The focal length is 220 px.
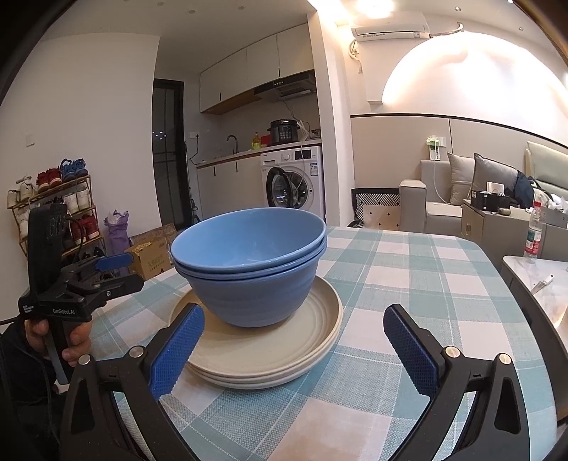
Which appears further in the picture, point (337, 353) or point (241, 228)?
point (241, 228)

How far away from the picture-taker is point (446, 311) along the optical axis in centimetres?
23.3

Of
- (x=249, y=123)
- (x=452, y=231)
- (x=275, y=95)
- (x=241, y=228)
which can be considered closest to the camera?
(x=241, y=228)

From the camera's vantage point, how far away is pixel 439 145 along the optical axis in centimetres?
153.2

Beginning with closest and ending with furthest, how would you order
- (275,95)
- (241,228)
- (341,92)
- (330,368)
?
(330,368), (241,228), (341,92), (275,95)

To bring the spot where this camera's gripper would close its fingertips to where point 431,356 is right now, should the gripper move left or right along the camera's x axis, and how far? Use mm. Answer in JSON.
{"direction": "right", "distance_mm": 49}

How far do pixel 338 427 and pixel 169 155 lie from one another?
2.94m

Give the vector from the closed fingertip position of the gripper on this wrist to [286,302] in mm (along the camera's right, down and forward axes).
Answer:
(-8, 15, 64)

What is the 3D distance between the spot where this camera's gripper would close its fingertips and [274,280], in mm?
40

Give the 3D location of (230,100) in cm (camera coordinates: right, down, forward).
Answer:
(-79.9, -182.3, 220.1)

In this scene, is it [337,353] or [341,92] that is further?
[341,92]

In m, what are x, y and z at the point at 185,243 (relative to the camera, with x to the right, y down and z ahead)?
(-0.124, -0.002, 0.226)

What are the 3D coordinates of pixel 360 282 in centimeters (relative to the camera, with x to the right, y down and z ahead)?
(10.8, 6.1, 34.1)

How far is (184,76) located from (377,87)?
8.155 ft

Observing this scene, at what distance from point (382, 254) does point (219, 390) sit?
0.40 m

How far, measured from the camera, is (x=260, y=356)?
190 millimetres

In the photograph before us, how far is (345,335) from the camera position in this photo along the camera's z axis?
0.23 metres

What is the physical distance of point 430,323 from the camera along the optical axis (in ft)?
0.73

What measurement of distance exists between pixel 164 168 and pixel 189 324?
282.6 centimetres

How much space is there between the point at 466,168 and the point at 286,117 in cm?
199.1

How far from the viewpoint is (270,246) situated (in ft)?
0.96

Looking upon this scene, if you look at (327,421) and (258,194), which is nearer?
(327,421)

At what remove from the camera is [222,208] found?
101.52 inches

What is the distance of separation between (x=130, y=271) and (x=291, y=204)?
1323 mm

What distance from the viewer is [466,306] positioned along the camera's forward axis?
23.1 cm

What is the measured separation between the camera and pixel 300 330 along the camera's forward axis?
0.22 m

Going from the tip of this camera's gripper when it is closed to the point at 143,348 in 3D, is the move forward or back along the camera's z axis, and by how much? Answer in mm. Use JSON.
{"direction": "back", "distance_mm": 67}
